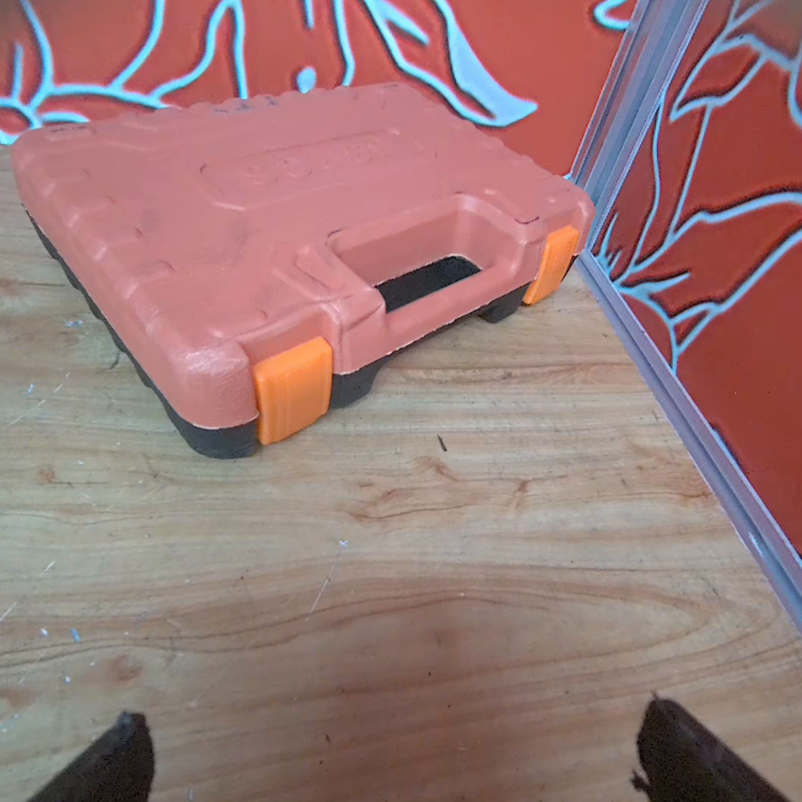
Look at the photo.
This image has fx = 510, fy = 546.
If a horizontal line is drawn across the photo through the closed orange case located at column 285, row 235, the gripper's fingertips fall below it.
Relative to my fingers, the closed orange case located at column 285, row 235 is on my left.
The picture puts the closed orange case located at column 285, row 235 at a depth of 9.0 inches.
